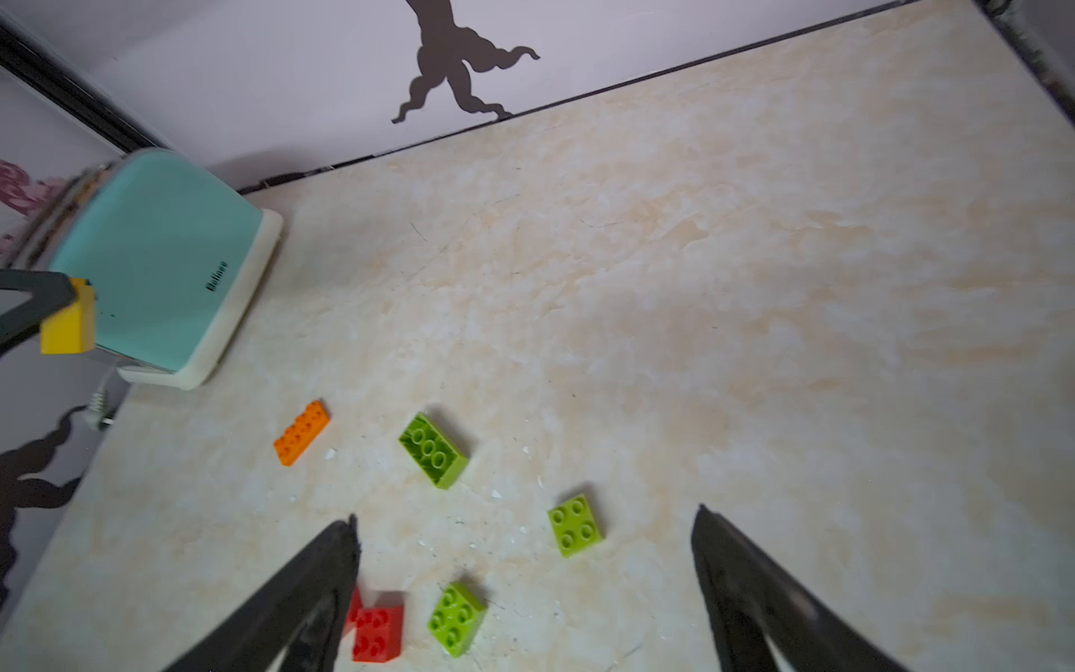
Q: need width of the small lime brick @ (573, 521)
A: 3.2 cm
